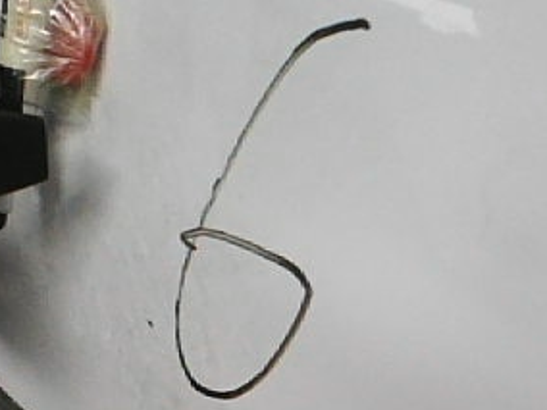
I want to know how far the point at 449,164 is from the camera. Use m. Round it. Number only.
0.24

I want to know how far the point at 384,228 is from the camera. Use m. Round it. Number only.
0.25

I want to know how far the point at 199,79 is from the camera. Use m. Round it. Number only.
0.30

